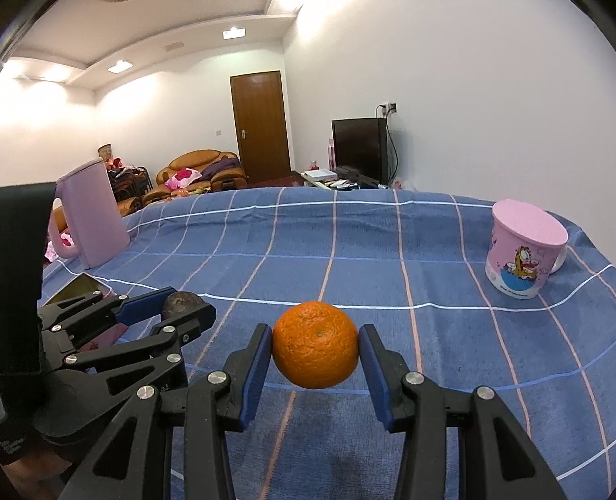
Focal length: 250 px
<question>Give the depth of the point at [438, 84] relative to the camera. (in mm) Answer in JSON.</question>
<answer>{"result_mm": 922}</answer>
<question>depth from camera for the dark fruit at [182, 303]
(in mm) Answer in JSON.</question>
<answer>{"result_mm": 160}</answer>
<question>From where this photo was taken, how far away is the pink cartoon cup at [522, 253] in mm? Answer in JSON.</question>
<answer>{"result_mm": 180}</answer>
